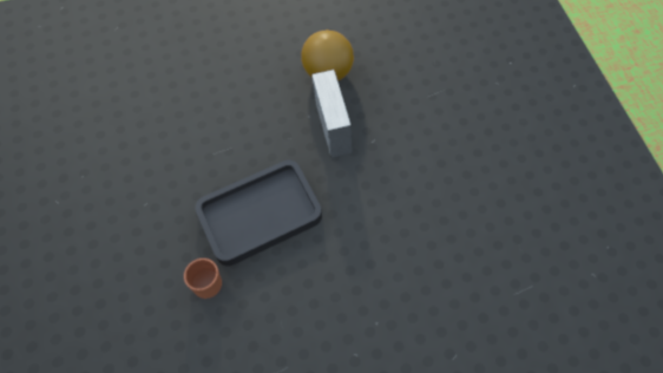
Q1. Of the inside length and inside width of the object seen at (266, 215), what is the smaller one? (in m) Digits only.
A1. 0.073

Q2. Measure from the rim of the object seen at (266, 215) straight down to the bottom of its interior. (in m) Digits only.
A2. 0.011

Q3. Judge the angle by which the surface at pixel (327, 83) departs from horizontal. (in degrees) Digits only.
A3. 0

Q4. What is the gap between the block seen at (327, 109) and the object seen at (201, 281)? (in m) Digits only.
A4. 0.188

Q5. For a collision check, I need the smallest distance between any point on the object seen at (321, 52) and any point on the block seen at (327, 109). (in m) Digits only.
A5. 0.012

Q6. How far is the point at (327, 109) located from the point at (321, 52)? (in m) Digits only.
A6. 0.085

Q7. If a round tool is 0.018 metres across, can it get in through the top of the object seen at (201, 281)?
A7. yes

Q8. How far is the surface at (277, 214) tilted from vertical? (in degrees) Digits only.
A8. 90

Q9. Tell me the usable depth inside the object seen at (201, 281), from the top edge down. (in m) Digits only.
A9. 0.026

